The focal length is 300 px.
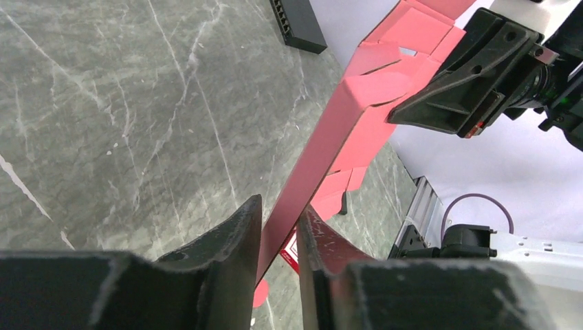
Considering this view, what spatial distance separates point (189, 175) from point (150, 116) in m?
0.08

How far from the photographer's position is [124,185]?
283 millimetres

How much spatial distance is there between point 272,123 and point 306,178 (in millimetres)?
339

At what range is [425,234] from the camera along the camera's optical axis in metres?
0.64

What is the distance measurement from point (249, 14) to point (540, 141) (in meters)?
0.61

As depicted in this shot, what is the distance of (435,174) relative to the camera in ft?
2.41

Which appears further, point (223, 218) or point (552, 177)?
point (552, 177)

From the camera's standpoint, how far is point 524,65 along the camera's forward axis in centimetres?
25.2

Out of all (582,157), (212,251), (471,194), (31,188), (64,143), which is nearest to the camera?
(212,251)

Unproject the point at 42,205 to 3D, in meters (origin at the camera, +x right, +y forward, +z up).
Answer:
(-0.201, 0.237, -0.031)

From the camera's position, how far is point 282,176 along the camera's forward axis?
16.81 inches

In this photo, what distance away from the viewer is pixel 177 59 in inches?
14.87

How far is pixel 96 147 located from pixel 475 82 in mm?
354

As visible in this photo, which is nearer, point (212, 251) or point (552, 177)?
point (212, 251)

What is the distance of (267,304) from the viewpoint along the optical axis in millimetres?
338

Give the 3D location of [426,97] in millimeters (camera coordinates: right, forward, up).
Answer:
(119, 259, 60)

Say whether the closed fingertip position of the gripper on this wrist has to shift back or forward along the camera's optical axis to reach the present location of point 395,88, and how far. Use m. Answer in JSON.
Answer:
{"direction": "back", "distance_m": 0.022}

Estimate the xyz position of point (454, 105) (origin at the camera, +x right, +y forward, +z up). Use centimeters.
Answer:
(15.2, 27.4, 5.7)

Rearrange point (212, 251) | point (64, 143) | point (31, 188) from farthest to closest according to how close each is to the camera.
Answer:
1. point (64, 143)
2. point (31, 188)
3. point (212, 251)

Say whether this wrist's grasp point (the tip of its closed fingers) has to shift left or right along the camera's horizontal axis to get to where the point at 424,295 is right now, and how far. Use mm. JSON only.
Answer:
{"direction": "right", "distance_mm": 20}

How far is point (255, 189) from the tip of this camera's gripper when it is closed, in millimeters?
240

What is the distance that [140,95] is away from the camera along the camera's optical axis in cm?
32.7

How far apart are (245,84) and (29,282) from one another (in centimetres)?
43.4

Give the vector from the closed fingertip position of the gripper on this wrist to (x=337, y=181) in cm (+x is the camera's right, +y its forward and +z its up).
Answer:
(5.2, 13.9, 0.4)

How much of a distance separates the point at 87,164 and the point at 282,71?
1.121 ft

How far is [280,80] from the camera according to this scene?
0.50 m
